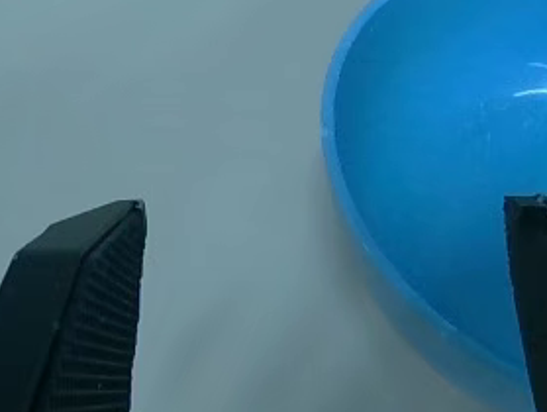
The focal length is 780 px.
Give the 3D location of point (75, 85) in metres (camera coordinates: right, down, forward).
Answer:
(-0.064, -0.039, 0.246)

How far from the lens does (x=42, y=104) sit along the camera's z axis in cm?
24.1

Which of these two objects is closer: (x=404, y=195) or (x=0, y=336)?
(x=0, y=336)

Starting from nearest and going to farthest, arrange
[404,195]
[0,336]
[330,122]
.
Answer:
[0,336], [330,122], [404,195]

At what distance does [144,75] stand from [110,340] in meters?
0.176

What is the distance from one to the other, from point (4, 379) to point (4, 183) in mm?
171

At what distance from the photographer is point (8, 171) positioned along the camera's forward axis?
22.7 cm

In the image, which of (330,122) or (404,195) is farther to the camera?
(404,195)

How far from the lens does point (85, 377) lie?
74 mm

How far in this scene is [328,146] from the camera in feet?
0.536

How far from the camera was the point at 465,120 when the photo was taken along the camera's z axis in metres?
0.227

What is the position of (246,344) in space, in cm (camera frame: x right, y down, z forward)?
(-0.7, 3.5, 19.9)

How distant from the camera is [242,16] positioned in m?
0.267

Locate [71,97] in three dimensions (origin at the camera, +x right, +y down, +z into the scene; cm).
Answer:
(-6.5, -3.5, 24.3)

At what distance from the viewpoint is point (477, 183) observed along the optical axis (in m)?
0.224

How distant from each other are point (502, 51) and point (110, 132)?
120mm

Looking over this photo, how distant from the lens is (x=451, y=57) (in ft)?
0.720

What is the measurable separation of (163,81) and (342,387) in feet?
0.373

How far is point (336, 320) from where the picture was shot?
206mm

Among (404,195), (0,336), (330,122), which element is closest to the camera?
(0,336)
